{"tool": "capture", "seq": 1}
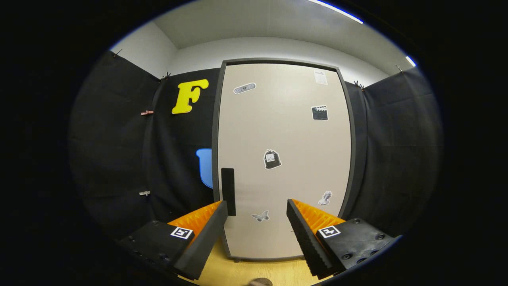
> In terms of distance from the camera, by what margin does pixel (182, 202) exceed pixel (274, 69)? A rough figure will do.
438 mm
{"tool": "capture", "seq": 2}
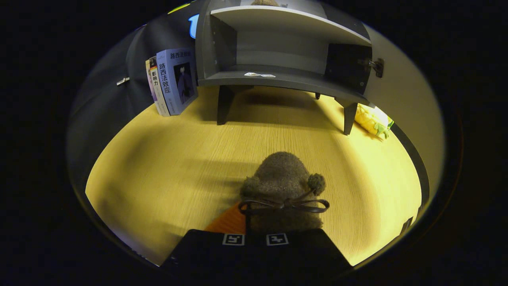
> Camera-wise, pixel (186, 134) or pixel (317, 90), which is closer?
Pixel (317, 90)
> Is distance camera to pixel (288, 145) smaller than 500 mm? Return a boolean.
True
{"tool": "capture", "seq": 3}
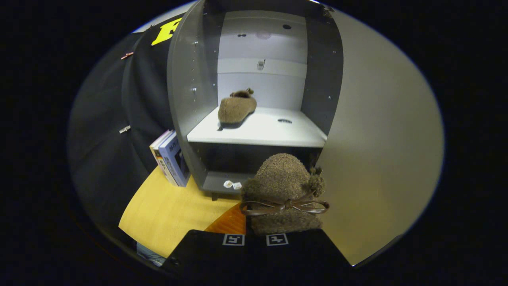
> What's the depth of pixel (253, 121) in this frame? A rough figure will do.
348 mm
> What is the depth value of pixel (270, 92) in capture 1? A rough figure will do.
309 mm
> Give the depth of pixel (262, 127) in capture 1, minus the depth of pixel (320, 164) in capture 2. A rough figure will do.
99 mm
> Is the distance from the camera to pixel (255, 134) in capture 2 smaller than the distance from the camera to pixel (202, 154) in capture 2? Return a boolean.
False
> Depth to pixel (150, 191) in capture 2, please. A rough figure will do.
152 mm
